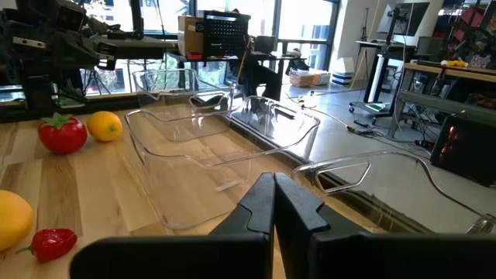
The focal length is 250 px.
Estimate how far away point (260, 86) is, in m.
3.410
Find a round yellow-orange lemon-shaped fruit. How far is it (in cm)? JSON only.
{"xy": [104, 124], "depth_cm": 48.0}
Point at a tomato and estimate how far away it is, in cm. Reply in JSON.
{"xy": [63, 134], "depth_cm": 42.1}
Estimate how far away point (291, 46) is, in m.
5.213
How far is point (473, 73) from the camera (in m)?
2.080
